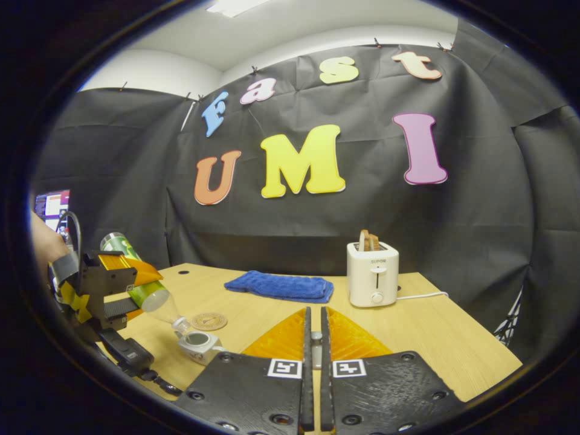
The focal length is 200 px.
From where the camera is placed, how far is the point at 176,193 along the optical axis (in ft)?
3.361

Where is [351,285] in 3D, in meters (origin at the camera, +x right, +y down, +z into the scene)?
(0.153, 0.198, 0.446)

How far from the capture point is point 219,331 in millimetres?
339

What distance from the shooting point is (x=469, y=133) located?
15.70 inches

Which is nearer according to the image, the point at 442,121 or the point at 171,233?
the point at 442,121

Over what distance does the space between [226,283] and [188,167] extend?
0.845m

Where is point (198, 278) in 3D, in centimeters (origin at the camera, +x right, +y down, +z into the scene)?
(-39.5, 28.2, 71.3)

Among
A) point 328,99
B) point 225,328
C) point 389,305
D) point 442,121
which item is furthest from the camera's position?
point 328,99

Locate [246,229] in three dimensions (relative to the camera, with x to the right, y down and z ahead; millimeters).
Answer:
(-190, 57, 818)

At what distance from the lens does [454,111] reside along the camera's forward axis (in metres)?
0.416

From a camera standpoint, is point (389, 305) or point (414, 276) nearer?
point (389, 305)

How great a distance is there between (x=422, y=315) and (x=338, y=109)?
0.861 m

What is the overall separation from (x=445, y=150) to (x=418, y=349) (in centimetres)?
65.8

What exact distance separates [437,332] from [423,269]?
38.1 centimetres

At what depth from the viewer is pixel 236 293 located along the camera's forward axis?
569 mm

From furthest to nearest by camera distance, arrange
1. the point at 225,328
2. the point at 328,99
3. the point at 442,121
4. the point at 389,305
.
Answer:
the point at 328,99
the point at 442,121
the point at 389,305
the point at 225,328

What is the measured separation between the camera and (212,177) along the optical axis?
37.17 inches

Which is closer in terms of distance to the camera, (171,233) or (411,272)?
(411,272)

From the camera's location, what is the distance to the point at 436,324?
0.821 feet

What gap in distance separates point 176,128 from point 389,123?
137.3 centimetres

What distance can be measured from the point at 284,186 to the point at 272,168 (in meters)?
0.113

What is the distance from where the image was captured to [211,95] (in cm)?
107.7

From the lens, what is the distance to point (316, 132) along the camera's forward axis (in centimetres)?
70.3
